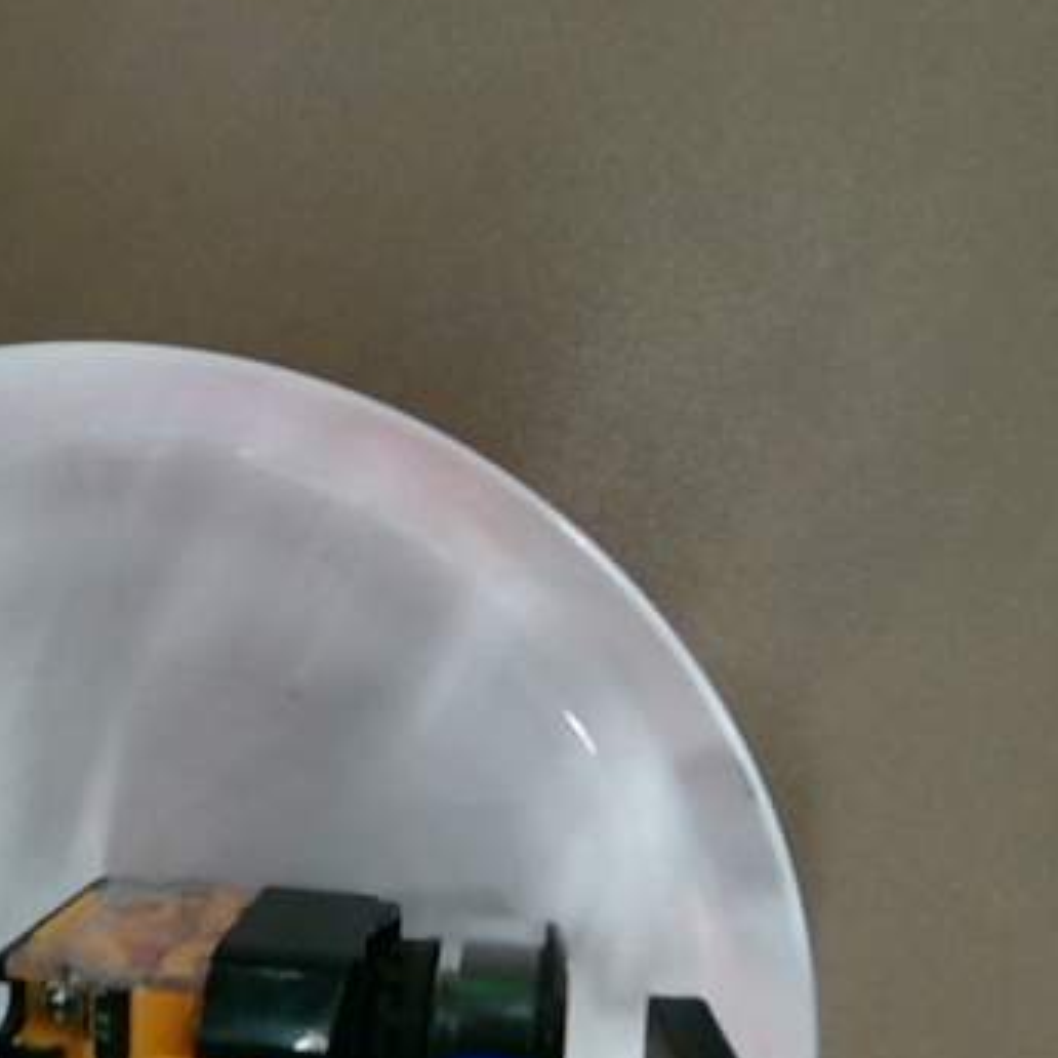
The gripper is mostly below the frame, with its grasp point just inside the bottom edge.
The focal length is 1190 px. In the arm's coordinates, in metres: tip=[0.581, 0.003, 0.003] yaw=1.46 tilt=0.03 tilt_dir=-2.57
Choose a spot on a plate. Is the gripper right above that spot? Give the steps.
Plate: pixel (4, 625)
Spot straight below the gripper: (307, 1025)
Offset right in the picture ~ -0.041 m
Offset up in the picture ~ 0.056 m
Picture right, in the arm's axes = (cos(yaw), sin(yaw)) = (cos(1.46), sin(1.46)) = (0.111, 0.994)
Picture up, in the arm's axes = (-sin(yaw), cos(yaw)) = (-0.994, 0.111)
Move = offset right * picture right + offset up * picture up = -0.041 * (0.111, 0.994) + 0.056 * (-0.994, 0.111) = (-0.060, -0.035) m
New position = tip + move = (0.581, 0.003) + (-0.060, -0.035) = (0.521, -0.032) m
Length of the move = sqrt((-0.060)**2 + (-0.035)**2) = 0.069 m
Lined up (within 0.02 m)? 0.069 >= 0.02, so no
